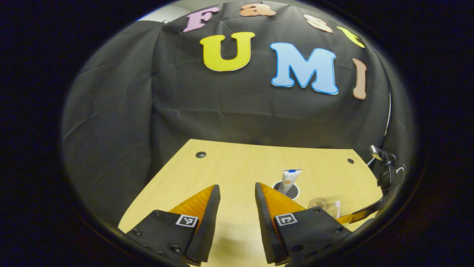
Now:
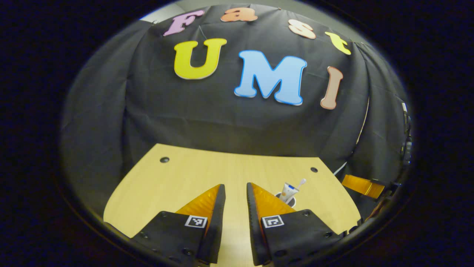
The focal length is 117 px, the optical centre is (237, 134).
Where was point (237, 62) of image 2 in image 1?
[270, 53]
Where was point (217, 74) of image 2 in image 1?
[251, 66]
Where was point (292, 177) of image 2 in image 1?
[332, 168]
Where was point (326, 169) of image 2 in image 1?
[361, 160]
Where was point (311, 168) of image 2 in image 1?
[348, 159]
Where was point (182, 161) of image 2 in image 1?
[220, 155]
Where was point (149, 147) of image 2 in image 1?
[182, 143]
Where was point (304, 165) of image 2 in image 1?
[342, 157]
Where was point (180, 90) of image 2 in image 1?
[215, 82]
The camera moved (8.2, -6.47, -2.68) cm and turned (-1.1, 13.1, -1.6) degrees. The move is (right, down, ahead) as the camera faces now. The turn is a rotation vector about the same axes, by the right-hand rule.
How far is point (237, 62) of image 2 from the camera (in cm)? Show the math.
Same point in image 1: (270, 53)
Lens distortion: too large to triangulate
Depth by eye ≈ 51.8 cm
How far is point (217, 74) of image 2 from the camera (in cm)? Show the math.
Same point in image 1: (251, 66)
Lens distortion: too large to triangulate
Depth by eye ≈ 55.6 cm
